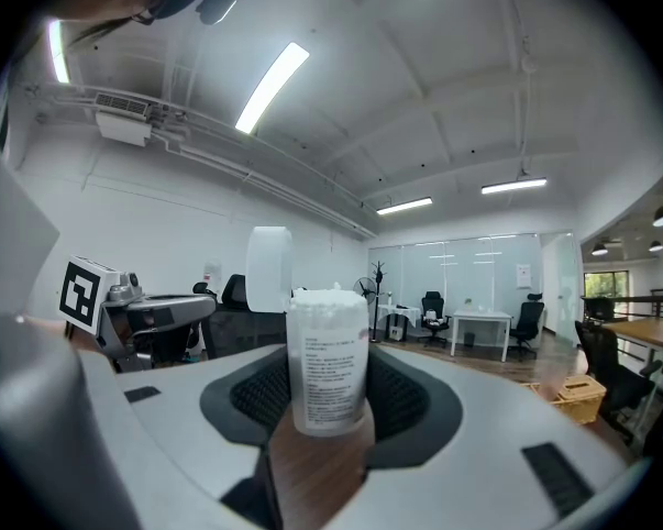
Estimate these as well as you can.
1. Distance from the spot at [441, 154] to the spot at [418, 214]? Answer in m.
1.68 metres
2. whats closer to the camera the spot at [383, 131] or the spot at [347, 180]
The spot at [383, 131]
3. At what distance from the camera does the spot at [441, 154] appear? Answer in m.
2.49 metres
4. From where this photo was taken, how far away is the spot at [355, 286]? Answer in m.
4.54 metres
5. Is it the case that the spot at [311, 230] lies farther from the camera than the spot at [245, 196]? True or false?
True
